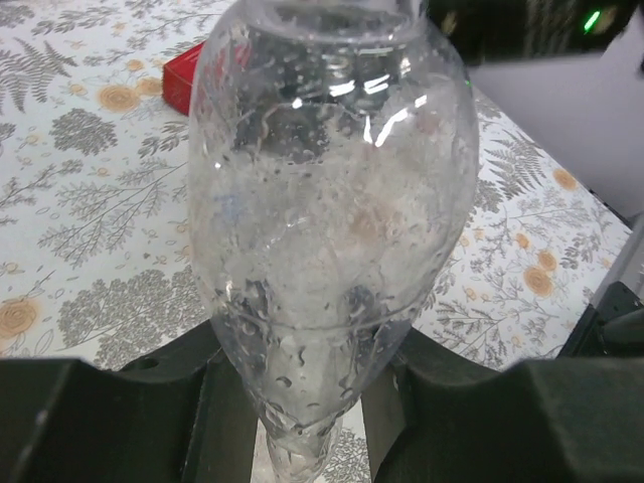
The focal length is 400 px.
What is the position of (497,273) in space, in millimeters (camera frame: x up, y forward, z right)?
(-33, 465, 217)

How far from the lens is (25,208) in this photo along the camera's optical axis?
1.118ft

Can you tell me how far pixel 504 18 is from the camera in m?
0.162

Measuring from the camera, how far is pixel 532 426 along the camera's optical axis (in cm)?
3.3

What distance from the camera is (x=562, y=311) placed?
466 millimetres

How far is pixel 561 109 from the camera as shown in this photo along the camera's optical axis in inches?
24.37

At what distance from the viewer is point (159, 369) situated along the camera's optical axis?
0.232ft

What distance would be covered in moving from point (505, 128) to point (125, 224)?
1.847 feet

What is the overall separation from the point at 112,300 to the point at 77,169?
0.139 metres

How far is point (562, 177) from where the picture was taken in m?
0.598

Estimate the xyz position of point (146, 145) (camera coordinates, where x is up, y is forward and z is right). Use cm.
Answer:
(10.4, 40.8, -17.4)

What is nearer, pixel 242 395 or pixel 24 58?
pixel 242 395

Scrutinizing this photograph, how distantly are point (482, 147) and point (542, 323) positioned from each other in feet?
0.873

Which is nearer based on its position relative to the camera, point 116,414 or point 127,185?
point 116,414

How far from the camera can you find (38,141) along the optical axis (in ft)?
1.231

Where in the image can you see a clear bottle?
(332, 201)

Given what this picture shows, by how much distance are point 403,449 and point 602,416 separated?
0.041 m
